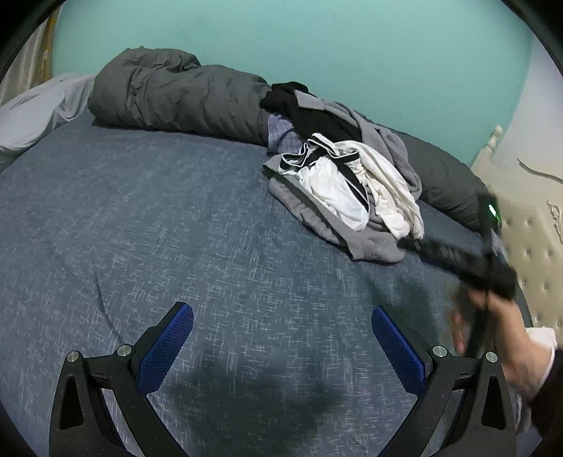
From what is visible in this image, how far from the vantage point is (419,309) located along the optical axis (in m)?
0.354

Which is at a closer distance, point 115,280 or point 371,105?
point 115,280

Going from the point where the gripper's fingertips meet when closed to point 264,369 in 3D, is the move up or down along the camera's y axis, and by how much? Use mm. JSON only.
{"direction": "down", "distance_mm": 118}

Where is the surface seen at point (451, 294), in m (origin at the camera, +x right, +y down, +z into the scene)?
(0.428, 0.144, 0.417)

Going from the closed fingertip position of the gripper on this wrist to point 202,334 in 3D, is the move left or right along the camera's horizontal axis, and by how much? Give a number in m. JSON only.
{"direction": "left", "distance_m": 0.094}

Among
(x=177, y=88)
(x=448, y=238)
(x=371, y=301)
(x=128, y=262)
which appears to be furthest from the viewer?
(x=448, y=238)

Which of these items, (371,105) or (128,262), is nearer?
(128,262)

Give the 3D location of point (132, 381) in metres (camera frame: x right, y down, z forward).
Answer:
(-0.050, 0.048, 0.047)

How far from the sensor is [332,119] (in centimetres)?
54.2

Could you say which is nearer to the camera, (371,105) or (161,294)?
(161,294)

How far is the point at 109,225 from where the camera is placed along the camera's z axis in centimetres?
27.1

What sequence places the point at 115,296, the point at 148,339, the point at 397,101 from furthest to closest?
the point at 397,101 → the point at 115,296 → the point at 148,339

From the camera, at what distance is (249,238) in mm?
349

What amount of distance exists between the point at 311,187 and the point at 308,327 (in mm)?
287

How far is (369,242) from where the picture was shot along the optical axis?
394mm

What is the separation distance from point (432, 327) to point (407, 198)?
0.320 metres

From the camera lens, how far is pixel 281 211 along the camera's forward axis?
16.49 inches

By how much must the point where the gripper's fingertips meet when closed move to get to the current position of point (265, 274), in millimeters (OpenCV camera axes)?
(-25, 18, 182)

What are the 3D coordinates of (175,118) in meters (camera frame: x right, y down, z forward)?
(-0.300, -0.333, 0.485)

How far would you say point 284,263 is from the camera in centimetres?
33.7

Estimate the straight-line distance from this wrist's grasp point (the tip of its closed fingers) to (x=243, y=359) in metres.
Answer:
0.145

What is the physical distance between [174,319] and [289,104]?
591 mm

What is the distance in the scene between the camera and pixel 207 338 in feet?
0.733

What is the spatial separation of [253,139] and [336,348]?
53.6 centimetres

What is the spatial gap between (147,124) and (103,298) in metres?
0.514

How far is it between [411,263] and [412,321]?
0.531 feet

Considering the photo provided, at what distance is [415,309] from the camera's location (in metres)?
0.351
